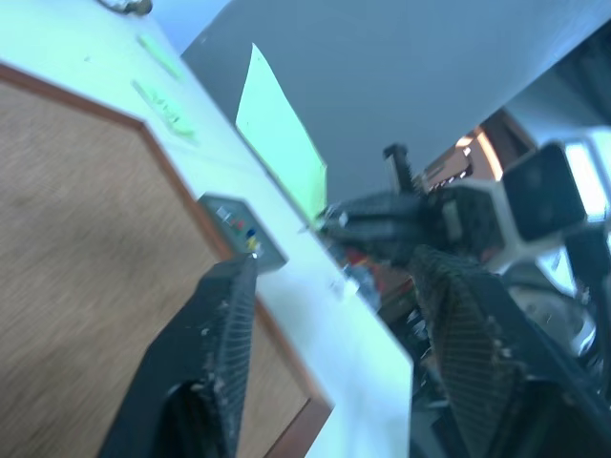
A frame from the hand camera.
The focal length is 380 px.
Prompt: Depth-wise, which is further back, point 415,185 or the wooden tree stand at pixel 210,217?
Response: This photo doesn't show any wooden tree stand.

